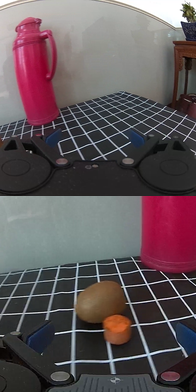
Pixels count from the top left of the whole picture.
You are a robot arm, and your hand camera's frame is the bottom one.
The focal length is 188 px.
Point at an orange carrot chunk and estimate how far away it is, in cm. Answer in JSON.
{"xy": [118, 329], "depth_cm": 19.1}
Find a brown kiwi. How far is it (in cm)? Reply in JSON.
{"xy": [100, 301], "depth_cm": 20.9}
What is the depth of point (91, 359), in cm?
18.1
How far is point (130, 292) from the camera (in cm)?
29.2
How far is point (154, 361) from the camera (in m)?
0.175
